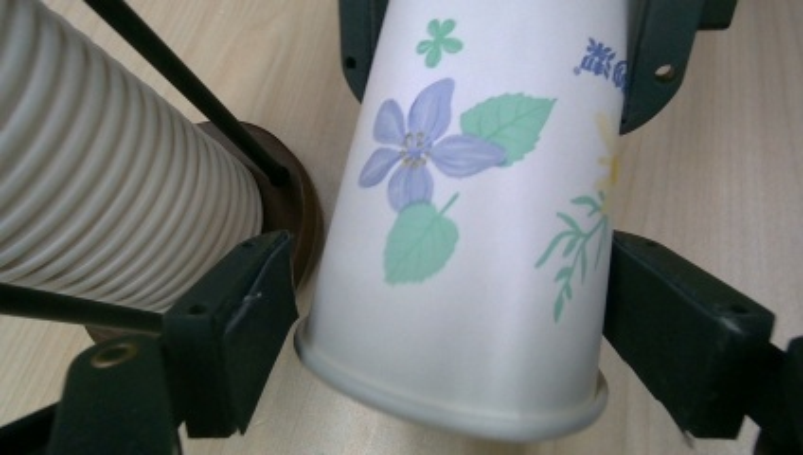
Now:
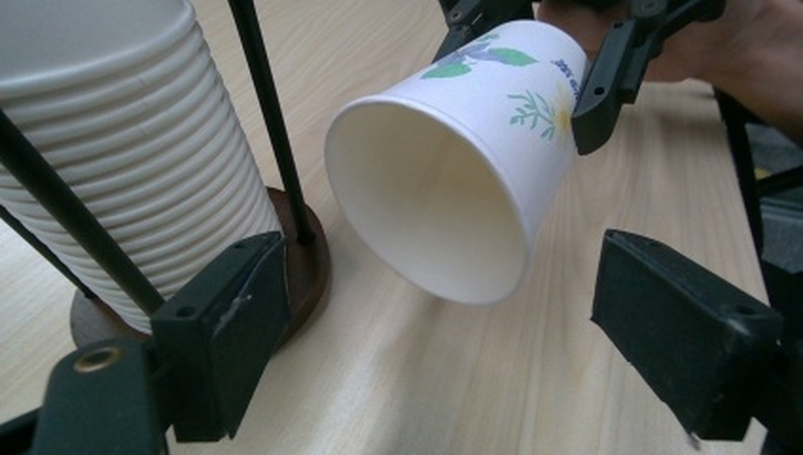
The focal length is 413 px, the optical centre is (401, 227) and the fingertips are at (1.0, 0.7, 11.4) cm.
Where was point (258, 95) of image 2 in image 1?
[143, 51]
